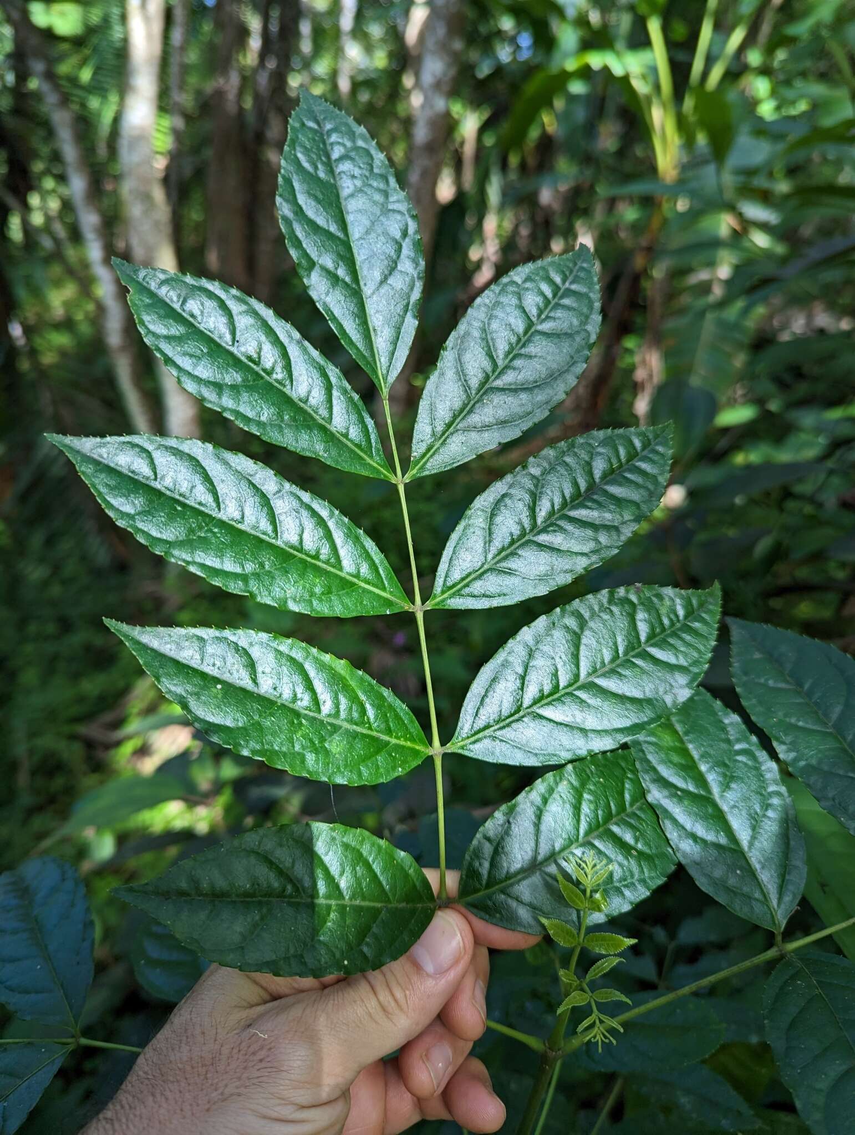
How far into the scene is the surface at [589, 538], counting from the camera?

14.6 inches

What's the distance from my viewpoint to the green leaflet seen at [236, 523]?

14.1 inches

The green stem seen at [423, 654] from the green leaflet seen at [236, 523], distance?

3.9 inches

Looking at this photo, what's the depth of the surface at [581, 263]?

15.7 inches

